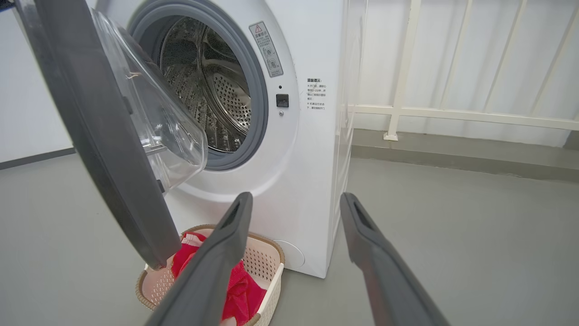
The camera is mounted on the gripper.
[request] distance from camera to pixel (476, 180)?
[A] 924 millimeters [B] 1550 millimeters [C] 2598 millimeters
[reply] [A]
[request] From the camera, how far is the drum near (217, 99)?
[A] 453 millimeters [B] 775 millimeters
[reply] [B]
[request] Given pixel (86, 295) and pixel (472, 116), return the one farther from the camera.
[A] pixel (472, 116) [B] pixel (86, 295)
[reply] [A]
[request] Looking at this photo, what's the depth of pixel (224, 132)?
[A] 1501 millimeters [B] 782 millimeters [C] 408 millimeters [D] 213 millimeters
[reply] [B]
[request] I'd like to know which is nearer the camera: pixel (370, 99) or pixel (222, 76).
[A] pixel (222, 76) [B] pixel (370, 99)
[reply] [A]
[request] Could you estimate how far pixel (465, 221) is from the camera?
[A] 1487 millimeters [B] 722 millimeters
[reply] [B]
